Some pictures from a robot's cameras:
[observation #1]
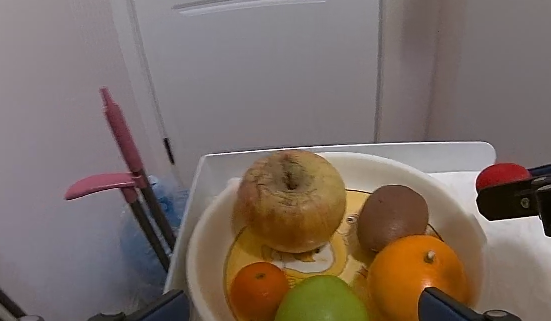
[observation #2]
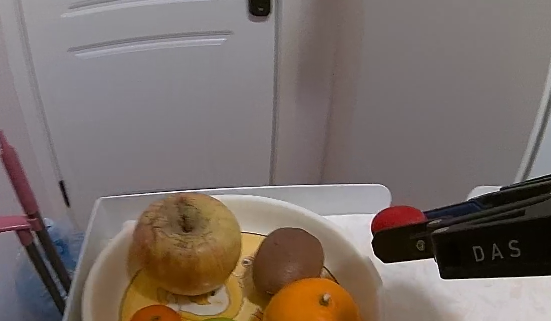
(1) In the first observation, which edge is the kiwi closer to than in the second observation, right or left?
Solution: right
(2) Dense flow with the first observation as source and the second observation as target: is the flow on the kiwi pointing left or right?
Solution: left
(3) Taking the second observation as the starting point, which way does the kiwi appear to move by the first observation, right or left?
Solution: right
